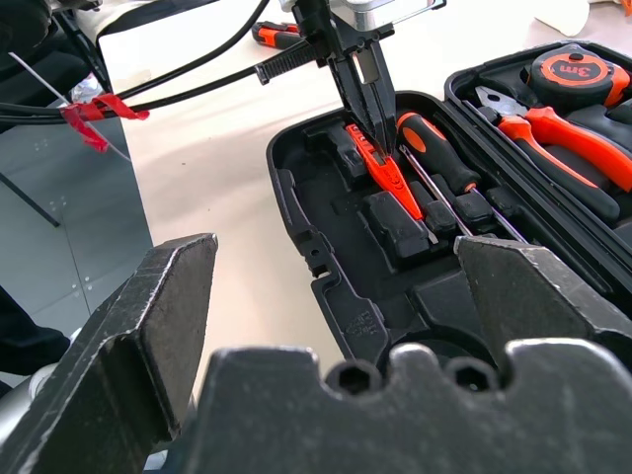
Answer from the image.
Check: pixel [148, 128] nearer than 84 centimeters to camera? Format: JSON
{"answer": true}
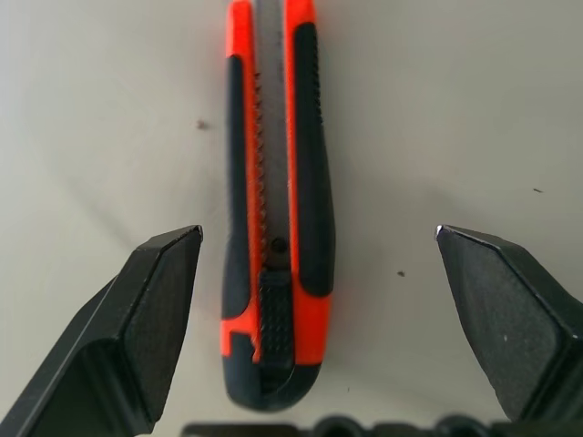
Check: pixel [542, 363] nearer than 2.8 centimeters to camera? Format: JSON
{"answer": false}
